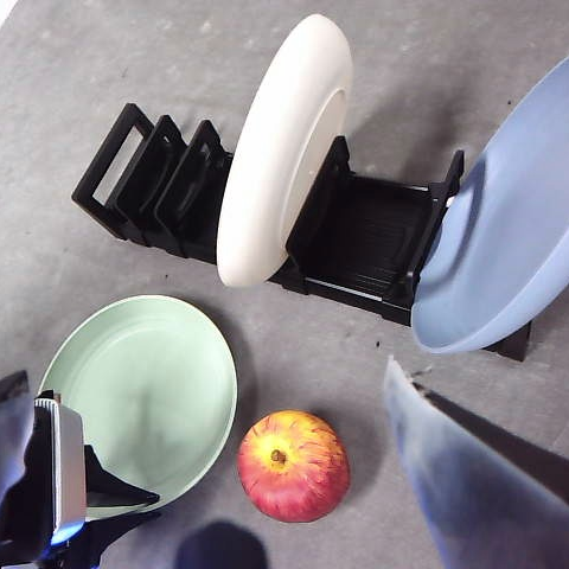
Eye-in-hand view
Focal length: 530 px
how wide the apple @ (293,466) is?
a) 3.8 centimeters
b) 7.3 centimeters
b
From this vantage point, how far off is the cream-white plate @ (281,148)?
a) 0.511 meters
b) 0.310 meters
b
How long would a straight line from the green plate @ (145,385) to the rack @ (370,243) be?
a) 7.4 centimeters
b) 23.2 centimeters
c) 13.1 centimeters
b
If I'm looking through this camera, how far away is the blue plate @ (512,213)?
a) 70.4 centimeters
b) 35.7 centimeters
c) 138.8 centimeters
b
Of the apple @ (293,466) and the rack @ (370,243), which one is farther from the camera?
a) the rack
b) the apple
a
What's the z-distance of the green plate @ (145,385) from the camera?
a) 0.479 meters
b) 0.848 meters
a
